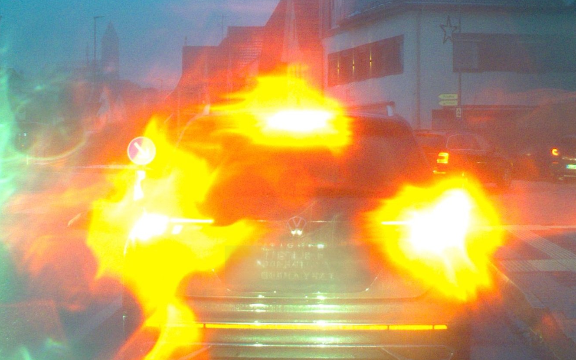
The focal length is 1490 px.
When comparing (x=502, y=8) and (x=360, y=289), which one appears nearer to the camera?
(x=360, y=289)

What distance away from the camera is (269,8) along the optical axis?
23.2 feet

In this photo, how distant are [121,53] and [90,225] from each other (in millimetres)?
2616

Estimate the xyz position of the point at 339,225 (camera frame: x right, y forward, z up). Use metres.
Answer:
(0.24, 7.09, -0.21)

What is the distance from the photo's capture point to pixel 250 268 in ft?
23.3

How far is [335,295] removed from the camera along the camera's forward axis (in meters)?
7.10

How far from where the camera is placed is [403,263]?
23.4 feet

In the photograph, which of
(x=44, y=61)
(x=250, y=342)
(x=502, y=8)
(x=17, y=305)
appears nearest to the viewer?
(x=250, y=342)

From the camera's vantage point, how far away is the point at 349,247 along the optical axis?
7.12 m

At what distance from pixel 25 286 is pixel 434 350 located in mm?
7764

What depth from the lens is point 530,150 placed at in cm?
6117

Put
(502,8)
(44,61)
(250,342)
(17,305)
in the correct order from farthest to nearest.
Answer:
(502,8) → (44,61) → (17,305) → (250,342)

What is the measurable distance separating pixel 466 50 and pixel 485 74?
53.8 inches

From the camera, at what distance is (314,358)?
7.03 meters

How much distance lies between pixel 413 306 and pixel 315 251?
0.53 meters

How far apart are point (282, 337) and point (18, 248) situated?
11673 mm

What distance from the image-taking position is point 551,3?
66636mm

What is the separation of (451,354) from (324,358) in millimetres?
607

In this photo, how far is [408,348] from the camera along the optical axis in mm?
7079

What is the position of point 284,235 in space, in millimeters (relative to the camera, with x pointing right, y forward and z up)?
(-18, 7113, -264)

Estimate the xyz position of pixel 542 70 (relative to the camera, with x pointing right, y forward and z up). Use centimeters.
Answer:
(1144, 6694, 492)

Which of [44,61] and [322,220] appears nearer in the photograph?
[322,220]

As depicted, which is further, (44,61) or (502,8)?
(502,8)
